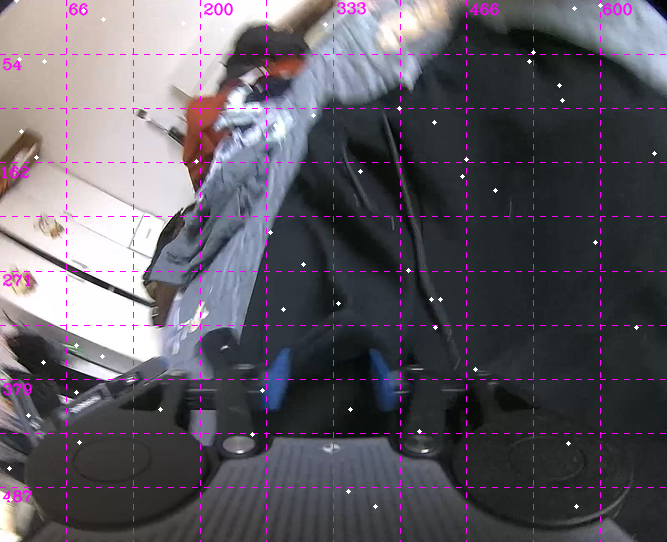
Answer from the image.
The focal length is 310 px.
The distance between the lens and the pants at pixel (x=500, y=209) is 0.184 m.
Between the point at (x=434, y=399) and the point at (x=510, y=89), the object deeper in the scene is the point at (x=510, y=89).
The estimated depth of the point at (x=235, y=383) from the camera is 0.084 m.
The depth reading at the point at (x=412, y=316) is 0.196 m.
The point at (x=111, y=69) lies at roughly 1.180 m from the camera.
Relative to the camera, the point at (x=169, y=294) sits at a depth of 1.116 m.
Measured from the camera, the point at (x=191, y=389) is 0.080 m away.
